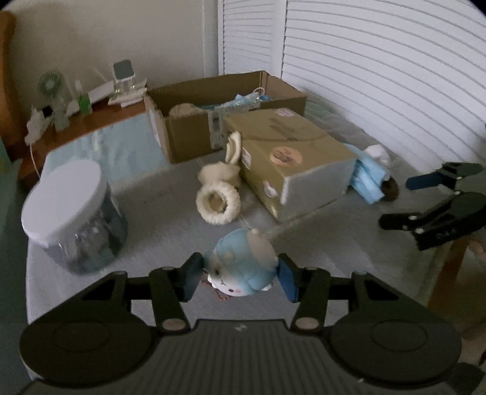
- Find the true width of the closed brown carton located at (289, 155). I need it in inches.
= 1.2
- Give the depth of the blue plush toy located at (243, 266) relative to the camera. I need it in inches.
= 4.7
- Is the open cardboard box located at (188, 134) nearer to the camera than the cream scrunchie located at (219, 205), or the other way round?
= cream scrunchie
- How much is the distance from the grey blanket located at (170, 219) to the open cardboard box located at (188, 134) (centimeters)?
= 10.9
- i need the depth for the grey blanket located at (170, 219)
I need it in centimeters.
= 22.7
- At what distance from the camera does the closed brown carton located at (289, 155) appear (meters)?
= 0.199
